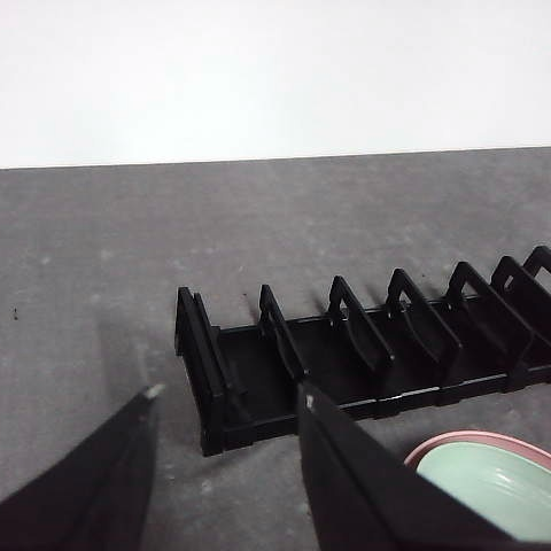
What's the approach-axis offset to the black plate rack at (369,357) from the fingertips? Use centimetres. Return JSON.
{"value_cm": 31.1}

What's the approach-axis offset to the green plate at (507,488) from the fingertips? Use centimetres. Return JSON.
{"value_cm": 23.4}

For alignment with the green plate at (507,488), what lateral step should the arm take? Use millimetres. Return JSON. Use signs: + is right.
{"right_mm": 226}

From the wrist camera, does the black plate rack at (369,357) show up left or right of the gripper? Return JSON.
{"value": "right"}

